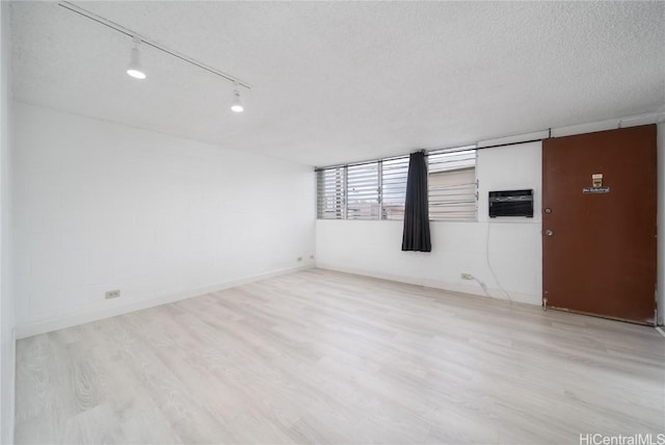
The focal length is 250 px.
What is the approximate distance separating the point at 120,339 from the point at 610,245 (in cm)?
556

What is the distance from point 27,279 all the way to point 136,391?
201cm

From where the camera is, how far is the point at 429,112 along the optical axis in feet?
9.11

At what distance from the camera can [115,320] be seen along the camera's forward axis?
9.61 ft

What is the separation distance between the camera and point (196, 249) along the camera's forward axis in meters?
3.88

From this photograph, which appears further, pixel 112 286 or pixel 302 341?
pixel 112 286

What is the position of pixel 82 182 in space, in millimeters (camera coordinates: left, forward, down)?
(2893, 2863, -463)

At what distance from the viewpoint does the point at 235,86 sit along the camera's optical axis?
221 centimetres

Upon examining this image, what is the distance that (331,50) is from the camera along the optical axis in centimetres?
173

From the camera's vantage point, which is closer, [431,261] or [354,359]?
[354,359]

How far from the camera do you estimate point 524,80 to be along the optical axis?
2098 mm

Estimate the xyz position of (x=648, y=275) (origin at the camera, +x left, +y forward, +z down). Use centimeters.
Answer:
(-359, 280, 59)

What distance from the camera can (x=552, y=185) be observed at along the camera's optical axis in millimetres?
3271

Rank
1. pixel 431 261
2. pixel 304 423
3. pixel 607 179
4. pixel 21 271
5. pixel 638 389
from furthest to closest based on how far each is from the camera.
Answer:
pixel 431 261 → pixel 607 179 → pixel 21 271 → pixel 638 389 → pixel 304 423

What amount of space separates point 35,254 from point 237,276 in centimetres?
238

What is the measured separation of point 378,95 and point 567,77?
60.5 inches

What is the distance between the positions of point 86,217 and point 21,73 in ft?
4.93

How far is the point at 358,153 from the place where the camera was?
14.9ft

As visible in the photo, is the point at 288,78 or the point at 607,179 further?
the point at 607,179

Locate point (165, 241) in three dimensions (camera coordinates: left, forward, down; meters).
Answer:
(2.39, 3.54, 0.28)

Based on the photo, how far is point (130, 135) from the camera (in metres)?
3.20

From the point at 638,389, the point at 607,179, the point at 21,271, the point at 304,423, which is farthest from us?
the point at 607,179

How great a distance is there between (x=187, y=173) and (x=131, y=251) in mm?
1314
